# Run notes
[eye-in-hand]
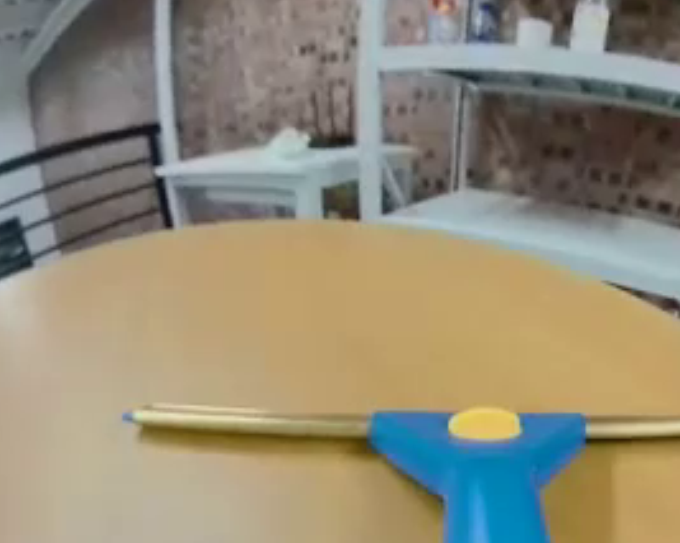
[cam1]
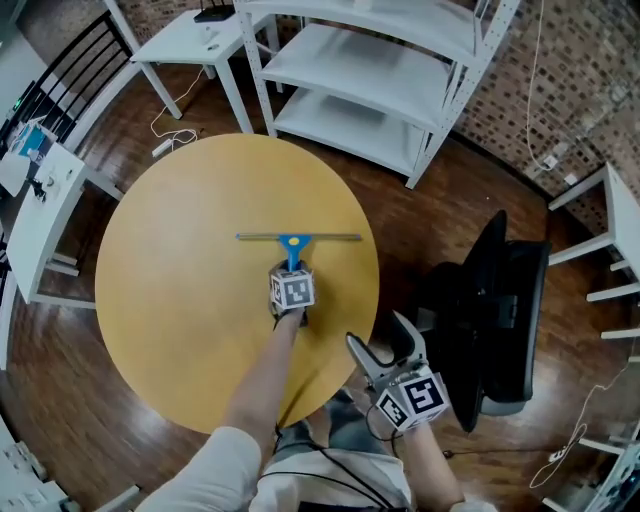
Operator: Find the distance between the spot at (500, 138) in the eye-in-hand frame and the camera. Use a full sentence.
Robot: The distance between the lens and the spot at (500, 138) in the eye-in-hand frame is 58.1 inches.
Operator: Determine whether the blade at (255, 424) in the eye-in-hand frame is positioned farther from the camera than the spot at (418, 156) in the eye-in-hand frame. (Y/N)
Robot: N
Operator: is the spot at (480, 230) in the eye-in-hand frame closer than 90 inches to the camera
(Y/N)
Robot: Y
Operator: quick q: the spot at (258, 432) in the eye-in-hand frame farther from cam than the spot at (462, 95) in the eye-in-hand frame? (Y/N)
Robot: N
